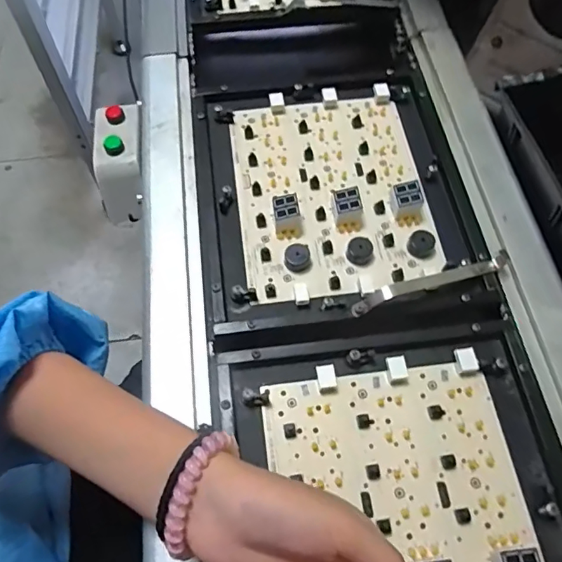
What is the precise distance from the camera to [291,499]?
237mm

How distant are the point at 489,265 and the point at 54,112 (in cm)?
149.0

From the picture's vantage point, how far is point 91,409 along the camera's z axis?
30.2 cm

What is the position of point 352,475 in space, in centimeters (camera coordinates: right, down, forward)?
(4.9, 13.4, 32.8)

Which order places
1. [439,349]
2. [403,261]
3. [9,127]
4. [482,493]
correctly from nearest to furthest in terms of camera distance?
1. [482,493]
2. [439,349]
3. [403,261]
4. [9,127]

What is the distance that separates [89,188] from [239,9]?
94.4cm

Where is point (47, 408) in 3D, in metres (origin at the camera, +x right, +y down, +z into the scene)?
(-0.147, 0.080, 0.301)

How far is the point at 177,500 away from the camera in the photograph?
24.2cm

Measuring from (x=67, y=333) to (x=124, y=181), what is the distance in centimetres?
16.0

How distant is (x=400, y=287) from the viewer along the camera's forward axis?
0.37 m

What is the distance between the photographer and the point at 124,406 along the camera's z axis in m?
0.30

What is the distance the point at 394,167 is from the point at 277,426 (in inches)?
10.38

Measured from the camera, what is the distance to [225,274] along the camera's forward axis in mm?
394

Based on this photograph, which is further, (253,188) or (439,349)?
(253,188)

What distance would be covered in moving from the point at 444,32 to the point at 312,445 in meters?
0.46

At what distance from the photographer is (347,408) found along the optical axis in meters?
0.35

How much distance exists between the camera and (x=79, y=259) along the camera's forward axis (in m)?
1.30

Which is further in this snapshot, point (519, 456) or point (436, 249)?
point (436, 249)

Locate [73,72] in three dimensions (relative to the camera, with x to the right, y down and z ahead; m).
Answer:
(-0.461, -0.460, 1.092)

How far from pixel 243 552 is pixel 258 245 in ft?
0.80

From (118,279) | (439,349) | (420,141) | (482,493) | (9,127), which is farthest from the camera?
(9,127)

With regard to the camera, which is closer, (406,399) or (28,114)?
(406,399)

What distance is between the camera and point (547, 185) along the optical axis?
0.43 meters
